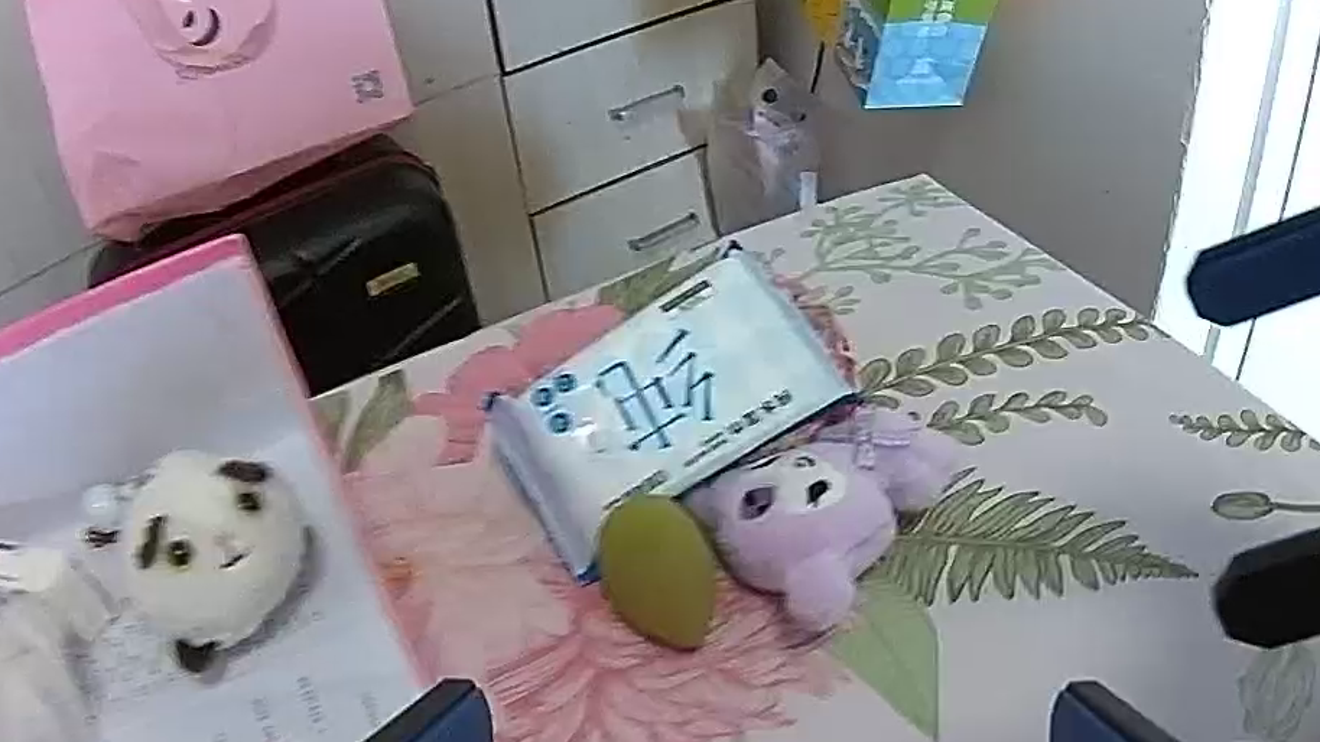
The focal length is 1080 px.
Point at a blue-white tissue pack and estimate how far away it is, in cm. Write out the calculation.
Position in the image: (719, 365)
Opposite edges: (524, 498), (807, 319)
Size in the image = √((807 − 524)² + (498 − 319)²) = 335 px
Real size ≈ 12.9 cm
Depth = focal length × real size ÷ size in the image = 1080 × 12.9 ÷ 335 = 41.6 cm
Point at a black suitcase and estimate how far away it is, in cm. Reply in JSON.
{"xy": [358, 243], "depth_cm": 87.7}
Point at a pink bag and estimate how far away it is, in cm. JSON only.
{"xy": [214, 46], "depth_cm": 79.2}
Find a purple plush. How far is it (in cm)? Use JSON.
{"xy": [800, 523], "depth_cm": 37.3}
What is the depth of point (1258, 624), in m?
0.140
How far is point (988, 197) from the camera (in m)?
1.042
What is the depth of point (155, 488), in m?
0.346
